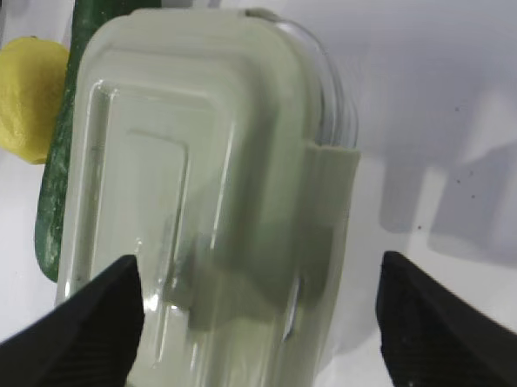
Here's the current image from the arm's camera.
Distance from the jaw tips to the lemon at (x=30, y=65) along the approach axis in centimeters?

Still 13.8 cm.

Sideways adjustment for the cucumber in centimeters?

From here, 6.7 cm to the left.

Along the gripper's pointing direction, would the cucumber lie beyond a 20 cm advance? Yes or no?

No.

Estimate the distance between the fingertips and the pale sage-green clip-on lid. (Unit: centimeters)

roughly 3.5 cm

